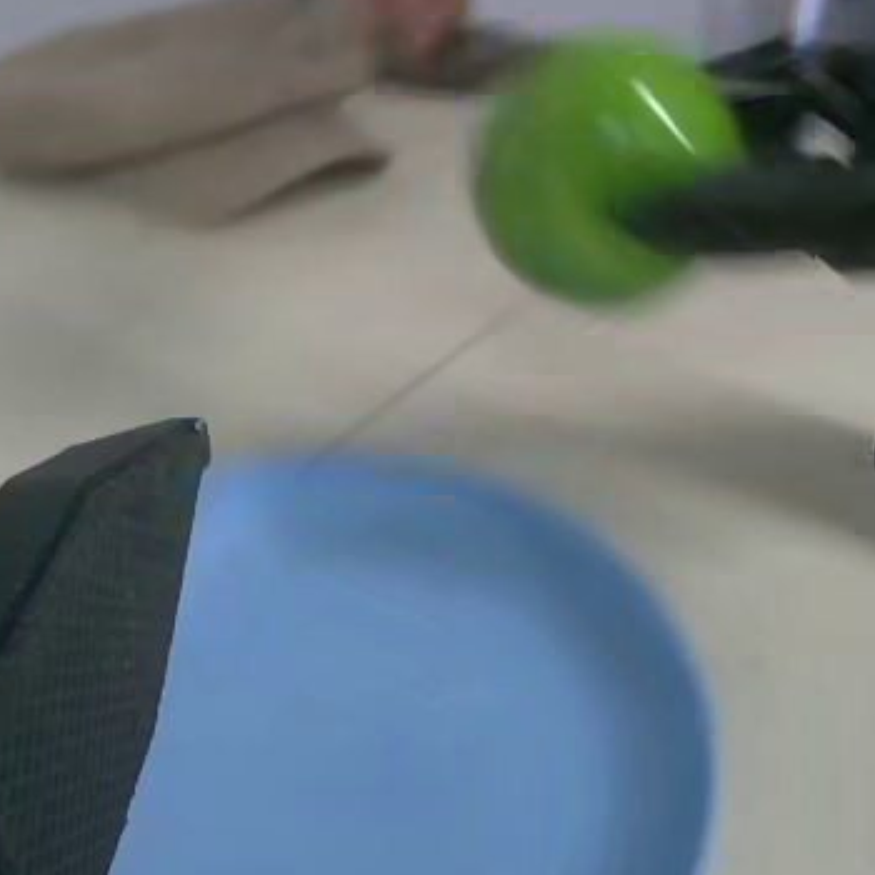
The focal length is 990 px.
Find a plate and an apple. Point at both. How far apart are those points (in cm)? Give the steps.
Plate: at (403, 748), depth ≈ 25.1 cm
Apple: at (591, 163), depth ≈ 23.8 cm
Gap in the image plane ≈ 15.3 cm
Depth gap = 25.1 − 23.8 = 1.3 cm
Total distance = √(gap in the image plane² + depth gap²) = √(15.3² + 1.3²) = 15.4 cm
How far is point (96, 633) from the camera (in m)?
0.07
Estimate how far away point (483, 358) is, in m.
0.41
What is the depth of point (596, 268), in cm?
25.2
